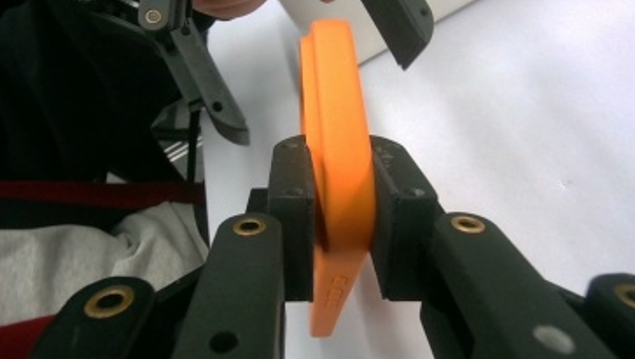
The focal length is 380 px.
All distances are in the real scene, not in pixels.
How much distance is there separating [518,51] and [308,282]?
0.271m

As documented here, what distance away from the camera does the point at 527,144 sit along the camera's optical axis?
24.1cm

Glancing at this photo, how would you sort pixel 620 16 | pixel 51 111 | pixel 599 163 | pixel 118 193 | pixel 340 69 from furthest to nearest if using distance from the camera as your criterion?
1. pixel 118 193
2. pixel 51 111
3. pixel 620 16
4. pixel 599 163
5. pixel 340 69

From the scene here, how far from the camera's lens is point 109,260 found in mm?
337

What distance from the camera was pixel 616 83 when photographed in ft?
0.773

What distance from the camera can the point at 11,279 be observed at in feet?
0.897

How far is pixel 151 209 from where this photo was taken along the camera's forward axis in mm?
428

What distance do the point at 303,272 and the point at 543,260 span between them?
0.181 meters

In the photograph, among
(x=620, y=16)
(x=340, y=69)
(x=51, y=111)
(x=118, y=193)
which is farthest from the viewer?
(x=118, y=193)

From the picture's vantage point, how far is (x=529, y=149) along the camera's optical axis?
0.239 meters

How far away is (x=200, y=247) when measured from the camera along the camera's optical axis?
389mm

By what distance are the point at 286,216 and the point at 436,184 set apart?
198mm

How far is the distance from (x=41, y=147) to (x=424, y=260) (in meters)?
0.357

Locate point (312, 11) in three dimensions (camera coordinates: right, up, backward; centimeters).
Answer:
(-0.4, 12.3, -27.7)

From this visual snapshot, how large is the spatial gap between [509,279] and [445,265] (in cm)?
1.2

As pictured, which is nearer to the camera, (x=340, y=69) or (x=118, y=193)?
(x=340, y=69)

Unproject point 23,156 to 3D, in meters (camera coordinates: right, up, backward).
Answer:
(-0.251, 0.019, -0.316)

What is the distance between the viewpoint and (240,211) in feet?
1.042

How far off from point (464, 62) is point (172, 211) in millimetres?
330

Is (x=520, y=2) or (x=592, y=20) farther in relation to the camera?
(x=520, y=2)

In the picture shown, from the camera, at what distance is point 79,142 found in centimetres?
32.4

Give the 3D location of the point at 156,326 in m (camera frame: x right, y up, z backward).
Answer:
(-0.026, -0.023, -0.060)

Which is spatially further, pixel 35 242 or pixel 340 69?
pixel 35 242
